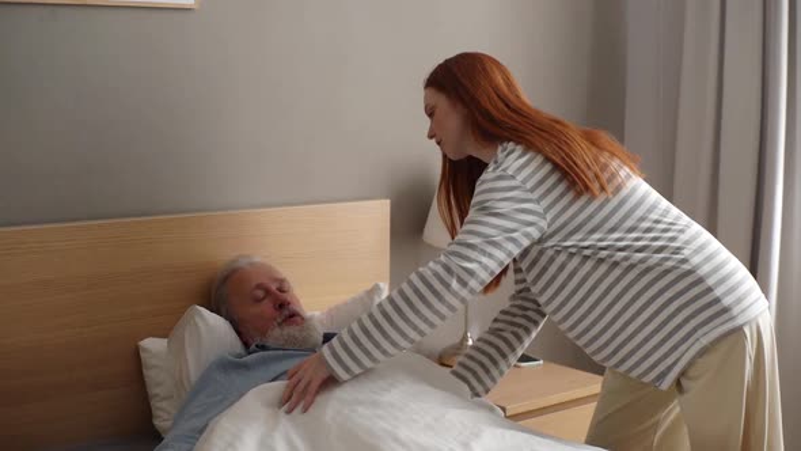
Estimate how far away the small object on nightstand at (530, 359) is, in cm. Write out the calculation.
Endpoints: (516, 361), (543, 361)
Physical span: about 8.4 cm
Span in pixels = 543 - 516 = 27 px
Focal length: about 1010 px
Depth = focal length * physical span / span in pixels = 1010 * 8.4 / 27 = 314.2 cm
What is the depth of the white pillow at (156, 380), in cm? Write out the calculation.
Endpoints: (151, 337), (164, 435)
Physical span: about 24.8 cm
Span in pixels = sqrt((164 - 151)^2 + (435 - 337)^2) = 99 px
Depth = focal length * physical span / span in pixels = 1010 * 24.8 / 99 = 253.0 cm
